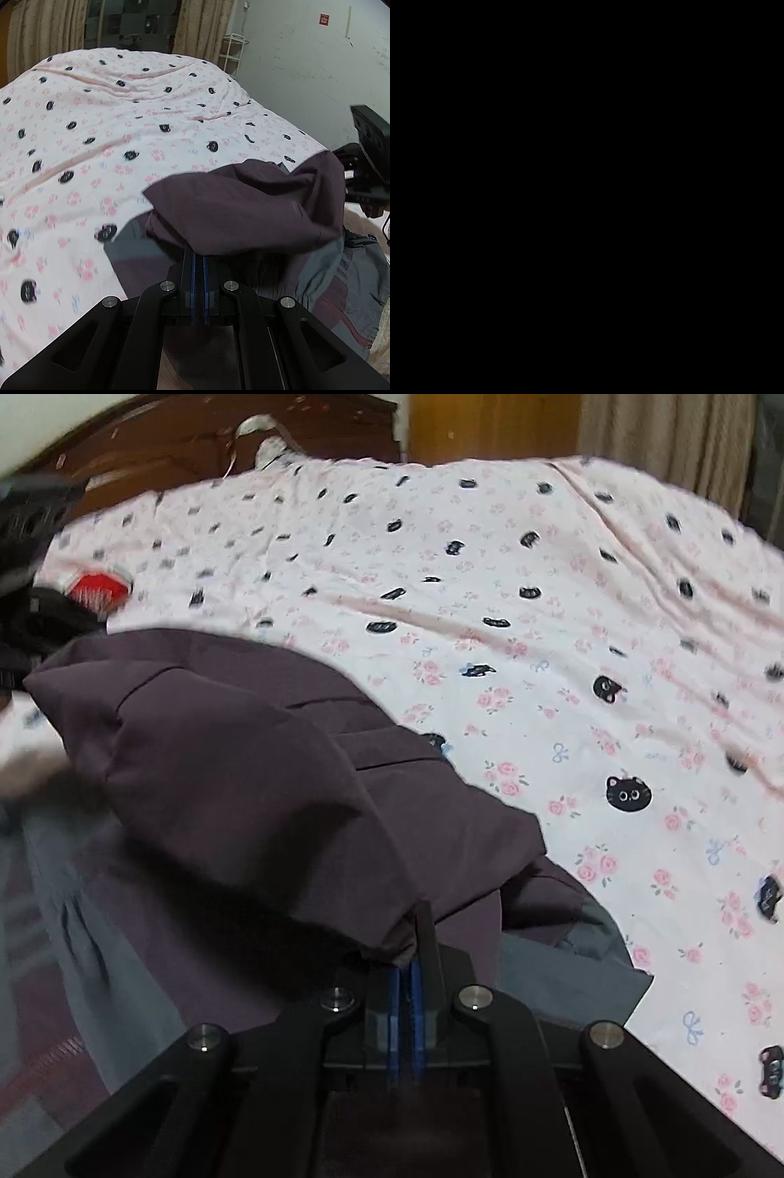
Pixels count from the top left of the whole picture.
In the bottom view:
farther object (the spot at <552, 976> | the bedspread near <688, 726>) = The bedspread near <688, 726>.
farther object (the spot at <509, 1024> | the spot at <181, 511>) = The spot at <181, 511>.
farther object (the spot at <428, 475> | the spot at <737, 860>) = The spot at <428, 475>.
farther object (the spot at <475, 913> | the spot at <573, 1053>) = The spot at <475, 913>.
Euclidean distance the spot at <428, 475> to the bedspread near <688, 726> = 682 mm.
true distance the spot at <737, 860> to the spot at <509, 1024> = 254 mm.
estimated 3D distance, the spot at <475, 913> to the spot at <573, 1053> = 85 mm.
